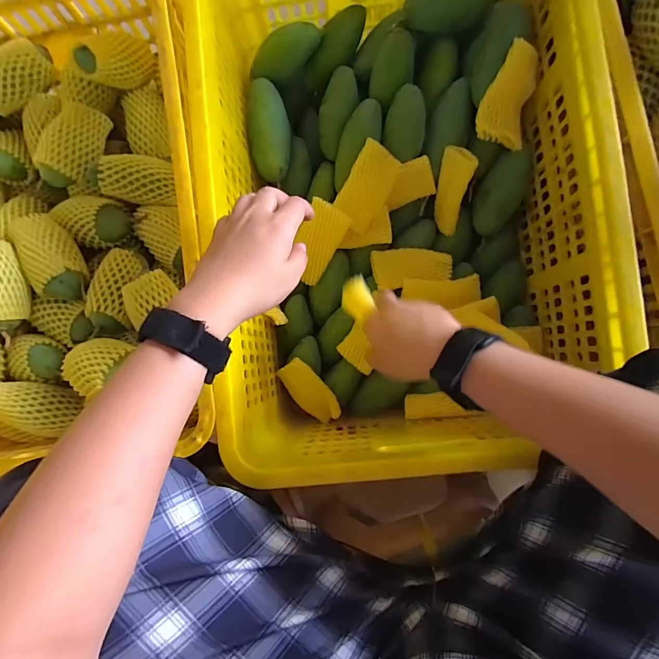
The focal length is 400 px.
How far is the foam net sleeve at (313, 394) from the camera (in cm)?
59.5
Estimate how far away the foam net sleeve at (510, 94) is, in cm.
47.0
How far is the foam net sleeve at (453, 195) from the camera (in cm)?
54.4
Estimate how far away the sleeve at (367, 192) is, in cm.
54.6
